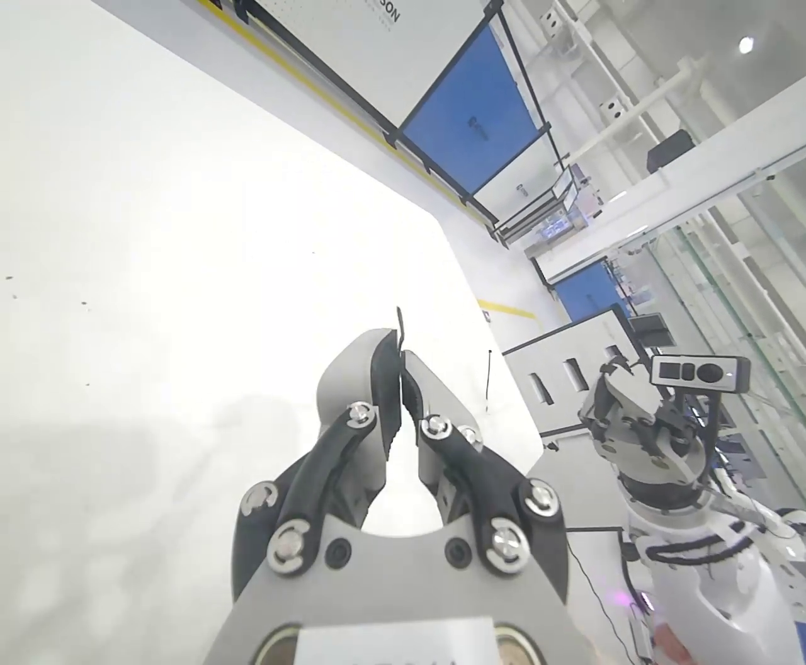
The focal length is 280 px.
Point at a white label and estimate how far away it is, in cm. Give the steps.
Position in the image: (451, 640)
Edge pixels: (298, 641), (495, 641)
Span in pixels = 495 - 298 = 197 px
Physical span ≈ 3.2 cm
Depth = focal length · physical span / span in pixels = 280 · 3.2 / 197 = 4.5 cm
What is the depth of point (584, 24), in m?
3.03
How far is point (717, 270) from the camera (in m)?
3.13
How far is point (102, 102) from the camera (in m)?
0.20
